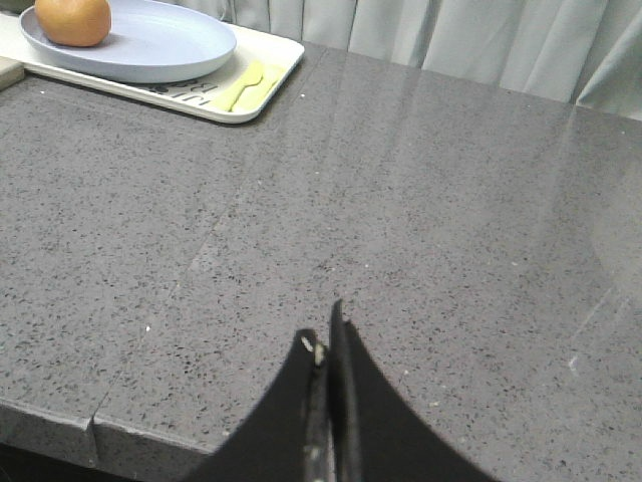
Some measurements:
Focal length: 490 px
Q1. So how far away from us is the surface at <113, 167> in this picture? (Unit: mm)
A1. The surface at <113, 167> sits about 392mm away.

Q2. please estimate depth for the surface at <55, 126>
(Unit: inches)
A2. Its depth is about 16.7in.

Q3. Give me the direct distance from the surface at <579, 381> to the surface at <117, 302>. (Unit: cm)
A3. Close to 27.9cm.

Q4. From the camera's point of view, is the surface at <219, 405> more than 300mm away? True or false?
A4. false

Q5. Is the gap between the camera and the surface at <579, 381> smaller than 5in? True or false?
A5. false

